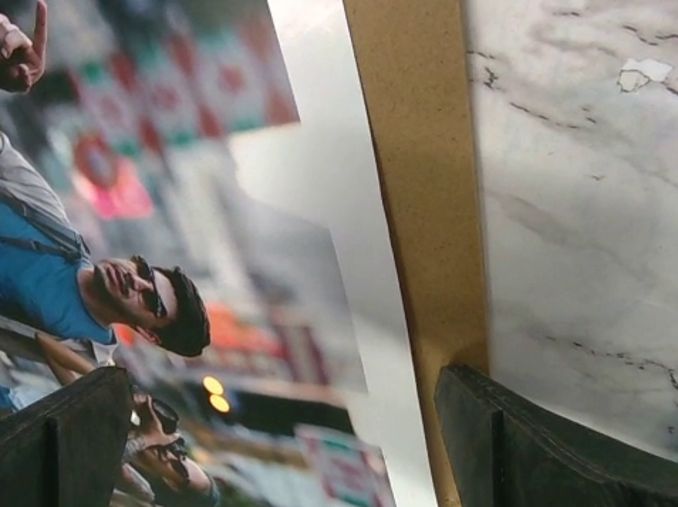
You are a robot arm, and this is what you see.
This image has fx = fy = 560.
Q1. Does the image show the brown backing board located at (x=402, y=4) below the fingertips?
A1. No.

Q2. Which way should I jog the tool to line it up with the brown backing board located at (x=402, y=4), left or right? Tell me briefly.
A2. Right.

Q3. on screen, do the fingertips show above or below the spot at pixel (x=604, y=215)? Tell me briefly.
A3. In the frame, the fingertips are below the spot at pixel (x=604, y=215).

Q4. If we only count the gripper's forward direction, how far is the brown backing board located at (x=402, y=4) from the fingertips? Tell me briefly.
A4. Roughly 0.03 metres.

